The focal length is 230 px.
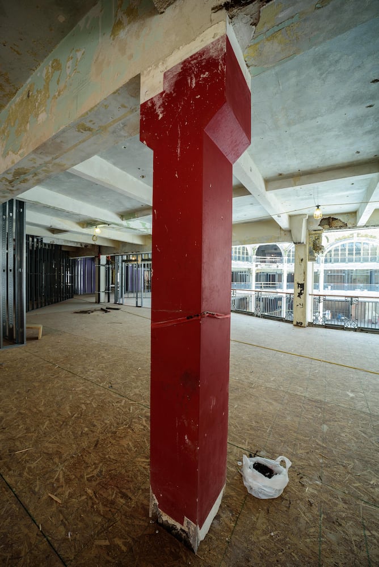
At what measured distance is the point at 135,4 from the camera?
1489 millimetres

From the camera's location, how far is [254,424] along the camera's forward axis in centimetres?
234

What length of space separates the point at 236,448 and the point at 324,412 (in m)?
1.26

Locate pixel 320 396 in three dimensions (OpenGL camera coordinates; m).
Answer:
(1.71, -1.48, -2.96)

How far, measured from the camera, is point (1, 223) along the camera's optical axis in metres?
4.52

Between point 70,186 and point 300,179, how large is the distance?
4972 mm

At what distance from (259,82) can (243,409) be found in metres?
3.52

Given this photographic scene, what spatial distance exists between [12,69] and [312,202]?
633 cm

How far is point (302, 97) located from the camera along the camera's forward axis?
2523 mm

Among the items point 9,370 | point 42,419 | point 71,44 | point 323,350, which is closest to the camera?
point 71,44

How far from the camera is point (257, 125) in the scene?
304 centimetres

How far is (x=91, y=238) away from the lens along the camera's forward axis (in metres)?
11.0

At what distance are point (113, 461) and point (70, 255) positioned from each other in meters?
15.3

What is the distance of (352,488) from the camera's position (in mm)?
1640

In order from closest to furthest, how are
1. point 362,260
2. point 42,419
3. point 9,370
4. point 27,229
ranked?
point 42,419
point 9,370
point 27,229
point 362,260

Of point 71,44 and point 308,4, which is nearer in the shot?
point 308,4

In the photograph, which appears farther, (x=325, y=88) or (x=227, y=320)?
(x=325, y=88)

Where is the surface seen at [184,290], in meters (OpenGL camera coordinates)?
(-0.03, -0.04, -1.20)

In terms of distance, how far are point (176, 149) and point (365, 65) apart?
2.32 m

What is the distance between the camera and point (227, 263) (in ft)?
4.80

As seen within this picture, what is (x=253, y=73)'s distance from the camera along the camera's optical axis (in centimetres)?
157

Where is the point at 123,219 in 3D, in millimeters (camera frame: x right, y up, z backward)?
(-2204, 2166, -7594)

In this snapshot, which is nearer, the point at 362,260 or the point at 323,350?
the point at 323,350
